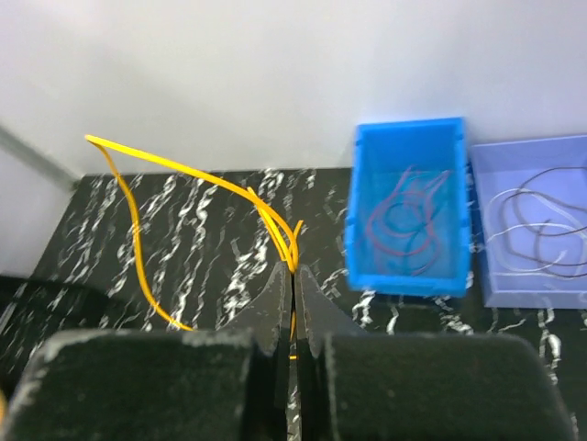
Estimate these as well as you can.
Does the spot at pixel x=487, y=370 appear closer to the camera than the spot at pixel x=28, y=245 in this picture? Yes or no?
Yes

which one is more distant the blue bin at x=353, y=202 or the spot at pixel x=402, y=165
The spot at pixel x=402, y=165

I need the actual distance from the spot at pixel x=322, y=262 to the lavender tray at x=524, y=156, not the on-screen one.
34.4 centimeters

